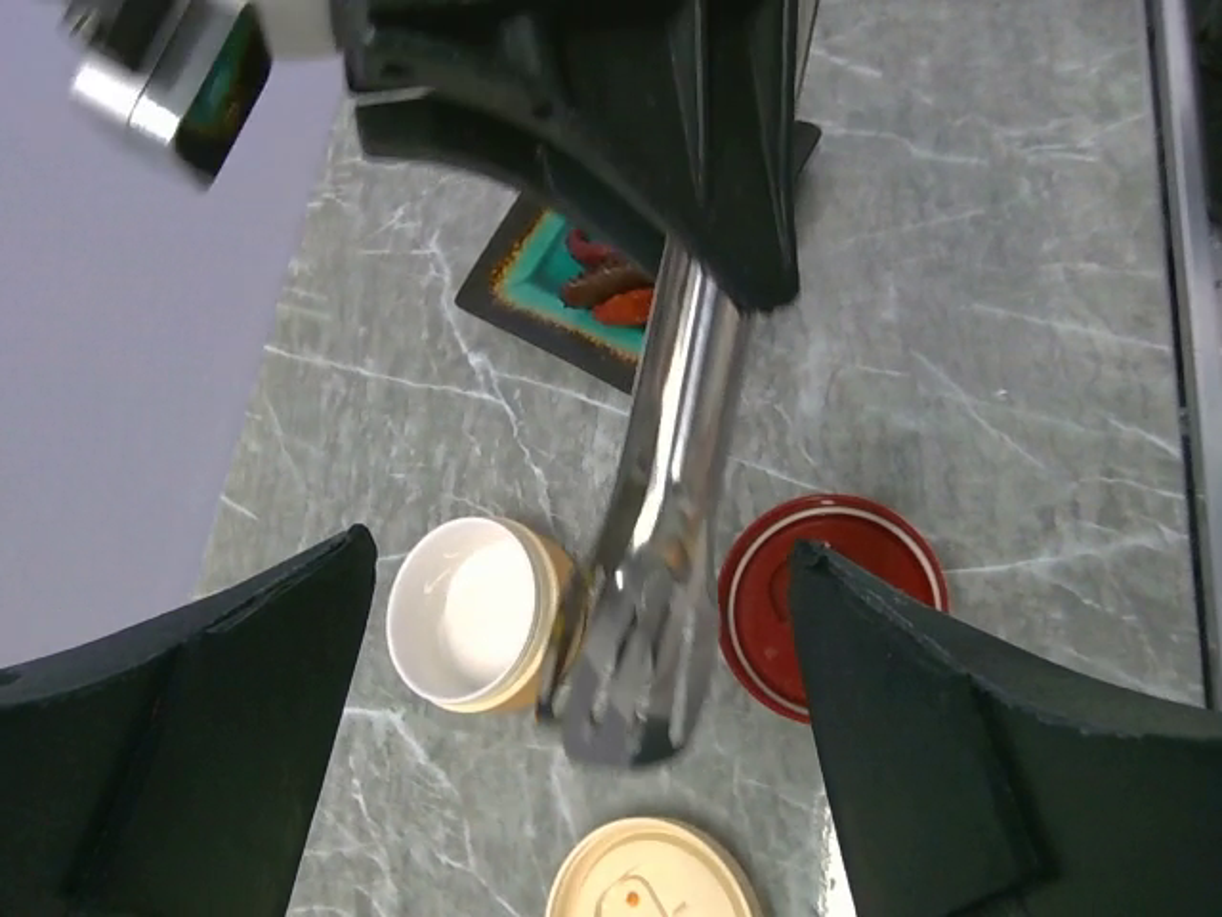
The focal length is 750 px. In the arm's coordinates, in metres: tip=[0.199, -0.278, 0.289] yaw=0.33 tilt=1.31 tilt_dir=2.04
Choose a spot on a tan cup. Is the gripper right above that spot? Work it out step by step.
Tan cup: at (468, 658)
Where the gripper would land: (657, 589)
Gap right in the picture ~ -0.228 m
Gap up in the picture ~ 0.024 m (as if seen from straight overhead; perspective puts the point's pixel below the landing spot)
Picture right, in the arm's axes = (cos(yaw), sin(yaw)) = (cos(0.33), sin(0.33)) = (0.946, 0.324)
Picture up, in the arm's axes = (-sin(yaw), cos(yaw)) = (-0.324, 0.946)
Move = gap right * picture right + gap up * picture up = -0.228 * (0.946, 0.324) + 0.024 * (-0.324, 0.946) = (-0.223, -0.051) m
Target = tip + move = (0.199, -0.278) + (-0.223, -0.051) = (-0.024, -0.329) m
Length of the move = sqrt((-0.223)**2 + (-0.051)**2) = 0.229 m
Lined up (within 0.02 m)? 0.229 >= 0.02, so no
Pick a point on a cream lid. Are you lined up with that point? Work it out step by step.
Cream lid: at (642, 868)
Where the gripper would land: (657, 589)
Gap right in the picture ~ -0.120 m
Gap up in the picture ~ -0.088 m
Picture right, in the arm's axes = (cos(yaw), sin(yaw)) = (cos(0.33), sin(0.33)) = (0.946, 0.324)
Picture up, in the arm's axes = (-sin(yaw), cos(yaw)) = (-0.324, 0.946)
Move = gap right * picture right + gap up * picture up = -0.120 * (0.946, 0.324) + (-0.088) * (-0.324, 0.946) = (-0.085, -0.122) m
Target = tip + move = (0.199, -0.278) + (-0.085, -0.122) = (0.114, -0.400) m
Length of the move = sqrt((-0.085)**2 + (-0.122)**2) = 0.149 m
Lined up (within 0.02 m)? 0.149 >= 0.02, so no
